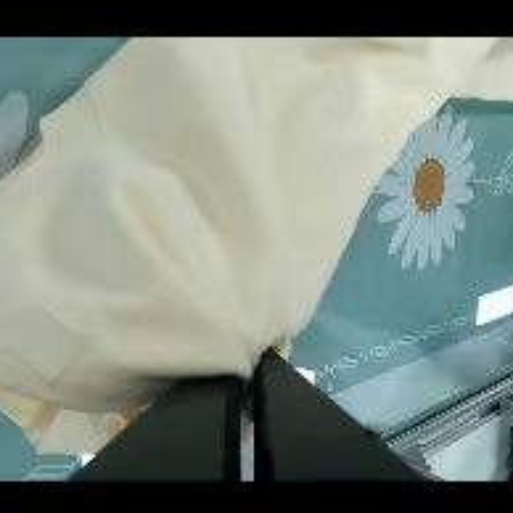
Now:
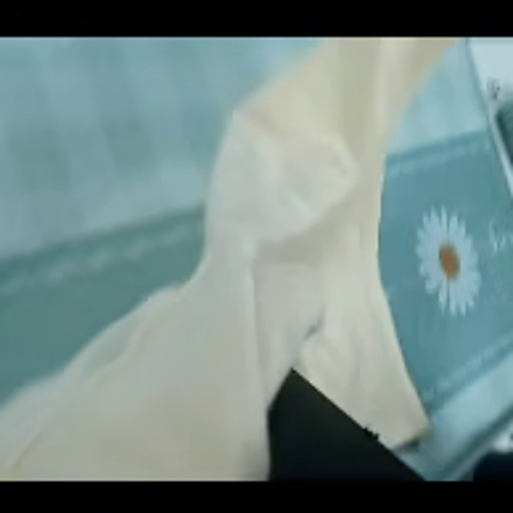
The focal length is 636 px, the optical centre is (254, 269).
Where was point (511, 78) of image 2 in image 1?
out of view
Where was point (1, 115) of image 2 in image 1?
out of view
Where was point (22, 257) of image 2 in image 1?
out of view
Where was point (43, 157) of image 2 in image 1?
out of view
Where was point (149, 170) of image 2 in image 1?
out of view
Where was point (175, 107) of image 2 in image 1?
out of view
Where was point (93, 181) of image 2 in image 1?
out of view
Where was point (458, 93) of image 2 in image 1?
out of view
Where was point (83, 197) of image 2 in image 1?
out of view
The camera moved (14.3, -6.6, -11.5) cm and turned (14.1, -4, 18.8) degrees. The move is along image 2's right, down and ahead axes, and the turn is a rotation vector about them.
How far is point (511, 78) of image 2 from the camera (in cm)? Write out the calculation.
In image 1: out of view, so can't triangulate
Estimated depth ≈ 94.8 cm
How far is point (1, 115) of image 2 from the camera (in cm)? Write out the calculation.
In image 1: out of view, so can't triangulate
Estimated depth ≈ 45.7 cm
